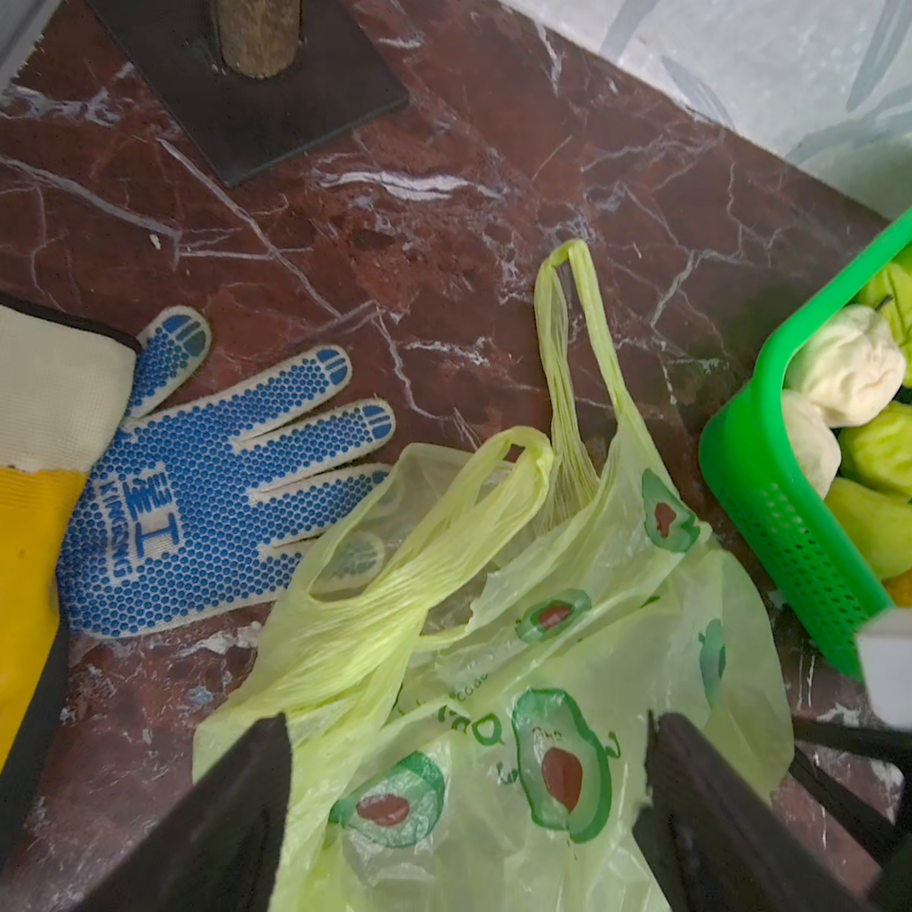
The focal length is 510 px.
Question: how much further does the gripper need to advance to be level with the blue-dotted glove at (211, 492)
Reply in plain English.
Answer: Close to 16.3 centimeters.

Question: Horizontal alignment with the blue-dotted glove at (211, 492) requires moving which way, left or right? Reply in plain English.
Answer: I'd say left.

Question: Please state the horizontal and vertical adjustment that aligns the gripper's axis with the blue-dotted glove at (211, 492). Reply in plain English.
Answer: Move the gripper 13.2 centimeters left and 4.7 centimeters down.

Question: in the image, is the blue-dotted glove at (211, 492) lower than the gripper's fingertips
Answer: No.

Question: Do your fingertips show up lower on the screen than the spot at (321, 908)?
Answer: No.

